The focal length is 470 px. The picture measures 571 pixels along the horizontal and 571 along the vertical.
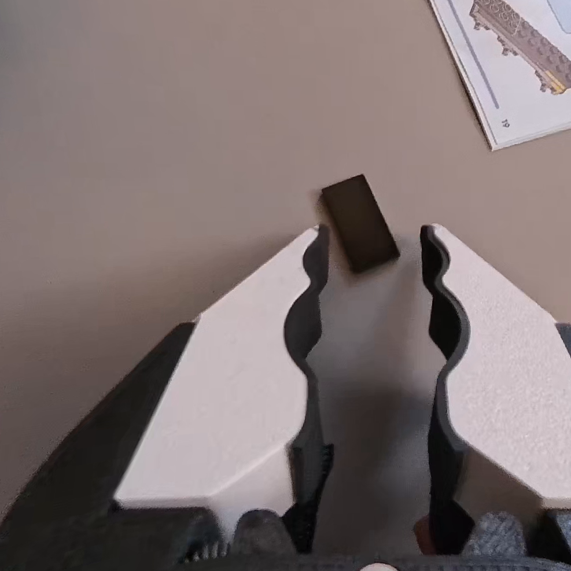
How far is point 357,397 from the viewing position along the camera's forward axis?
0.146 m

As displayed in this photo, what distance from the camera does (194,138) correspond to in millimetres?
177

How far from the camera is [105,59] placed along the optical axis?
19.1 cm

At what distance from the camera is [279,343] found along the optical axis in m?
0.091

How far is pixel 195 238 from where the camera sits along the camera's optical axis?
168 millimetres

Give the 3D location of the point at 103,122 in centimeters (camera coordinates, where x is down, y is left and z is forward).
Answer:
(-5.9, 6.3, 18.4)

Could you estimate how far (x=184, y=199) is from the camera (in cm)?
17.2

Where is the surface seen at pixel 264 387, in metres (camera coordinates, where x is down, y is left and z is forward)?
(0.017, 0.003, 0.082)

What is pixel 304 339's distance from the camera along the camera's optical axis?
0.109 m

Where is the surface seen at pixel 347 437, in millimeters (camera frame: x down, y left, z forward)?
(47, -21, 144)

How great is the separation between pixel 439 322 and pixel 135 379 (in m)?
0.063

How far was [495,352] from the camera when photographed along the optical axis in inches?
3.24

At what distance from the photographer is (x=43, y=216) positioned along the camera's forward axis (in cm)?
18.0
